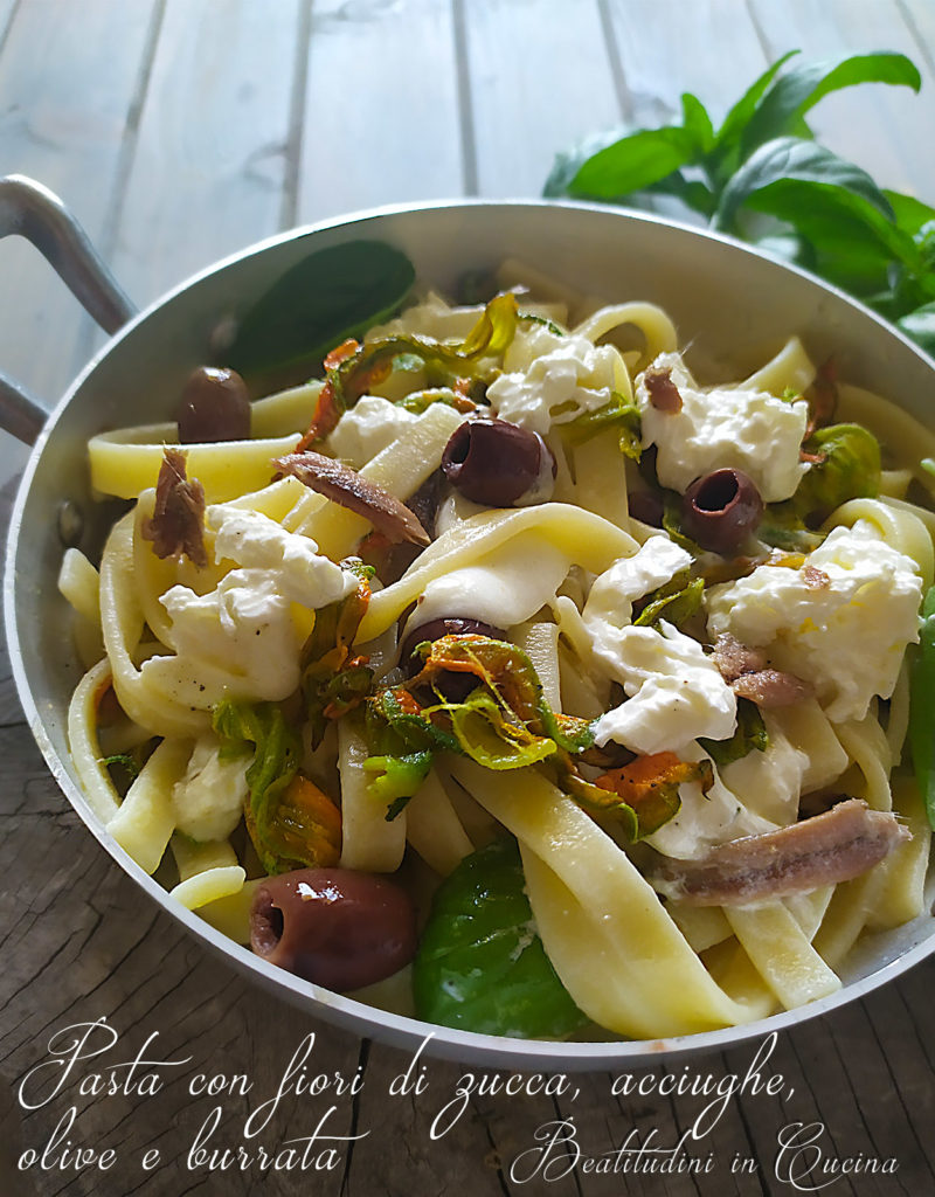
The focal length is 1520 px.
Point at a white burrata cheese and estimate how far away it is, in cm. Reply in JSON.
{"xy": [830, 616], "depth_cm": 25.5}
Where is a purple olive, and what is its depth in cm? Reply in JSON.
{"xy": [333, 927], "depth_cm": 23.1}
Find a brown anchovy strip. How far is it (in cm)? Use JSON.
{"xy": [785, 858], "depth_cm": 24.4}
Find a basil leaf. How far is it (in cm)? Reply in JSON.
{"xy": [816, 198], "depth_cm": 33.4}
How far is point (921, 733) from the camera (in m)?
0.27
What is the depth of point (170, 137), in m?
0.45
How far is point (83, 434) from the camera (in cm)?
29.3
